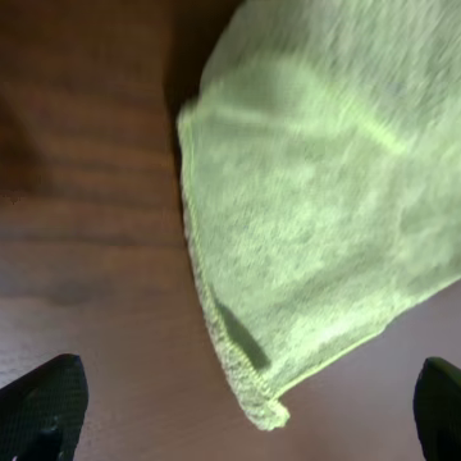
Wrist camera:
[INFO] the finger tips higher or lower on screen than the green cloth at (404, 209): lower
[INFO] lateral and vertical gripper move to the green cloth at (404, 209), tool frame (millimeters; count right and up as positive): [96, -27]
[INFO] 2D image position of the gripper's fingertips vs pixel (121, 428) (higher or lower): higher
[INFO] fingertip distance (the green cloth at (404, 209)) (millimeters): 190
